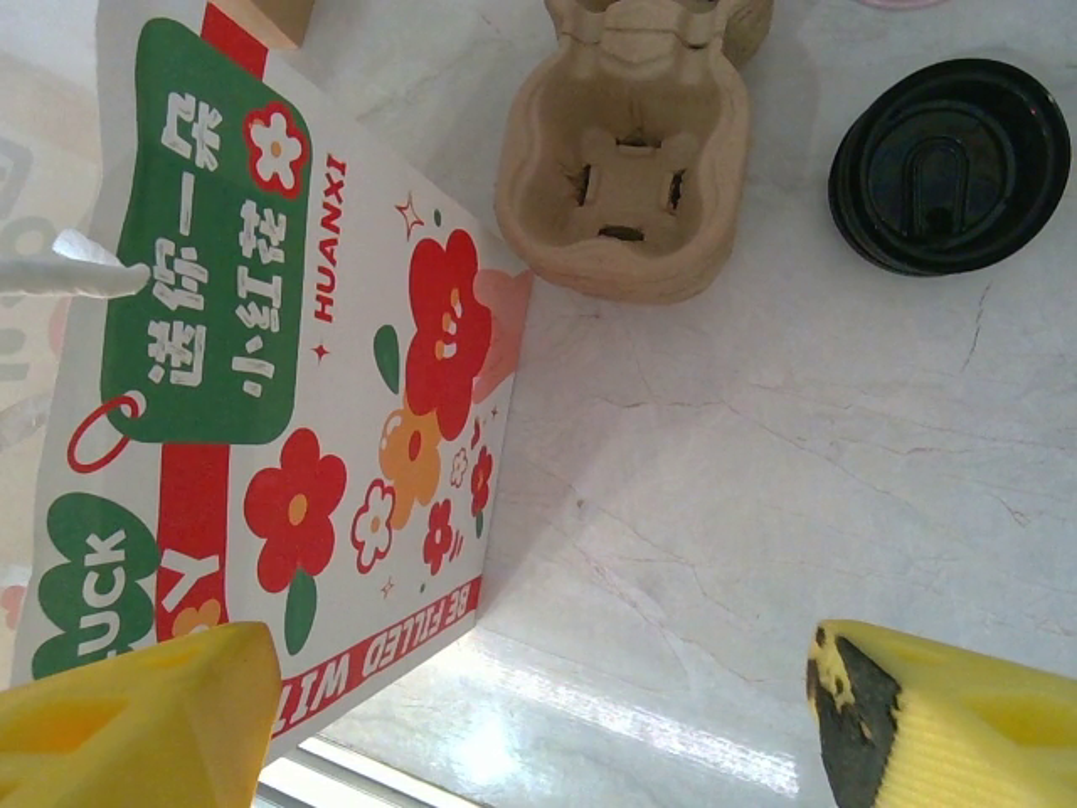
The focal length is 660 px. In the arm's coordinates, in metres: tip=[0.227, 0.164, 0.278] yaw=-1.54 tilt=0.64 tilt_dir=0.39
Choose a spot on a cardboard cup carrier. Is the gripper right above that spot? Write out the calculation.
Cardboard cup carrier: at (623, 169)
Where the gripper would land: (666, 536)
Error right in the picture ≈ -0.010 m
Error up in the picture ≈ 0.181 m
Picture right, in the arm's axes = (cos(yaw), sin(yaw)) = (cos(-1.54), sin(-1.54)) = (0.031, -1.000)
Picture up, in the arm's axes = (-sin(yaw), cos(yaw)) = (1.000, 0.031)
Move = error right × picture right + error up × picture up = -0.010 × (0.031, -1.000) + 0.181 × (1.000, 0.031) = (0.181, 0.016) m
Goal = tip + move = (0.227, 0.164) + (0.181, 0.016) = (0.408, 0.180) m
Distance to move = √(0.181² + 0.016²) = 0.182 m
Lined up (within 0.02 m)? 0.182 ≥ 0.02, so no
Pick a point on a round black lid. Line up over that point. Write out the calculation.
Round black lid: at (949, 165)
Where the gripper would land: (666, 536)
Error right in the picture ≈ 0.137 m
Error up in the picture ≈ 0.171 m
Picture right, in the arm's axes = (cos(yaw), sin(yaw)) = (cos(-1.54), sin(-1.54)) = (0.031, -1.000)
Picture up, in the arm's axes = (-sin(yaw), cos(yaw)) = (1.000, 0.031)
Move = error right × picture right + error up × picture up = 0.137 × (0.031, -1.000) + 0.171 × (1.000, 0.031) = (0.175, -0.132) m
Goal = tip + move = (0.227, 0.164) + (0.175, -0.132) = (0.402, 0.032) m
Distance to move = √(0.175² + (-0.132)²) = 0.219 m
Already lined up (within 0.02 m)? 0.219 ≥ 0.02, so no
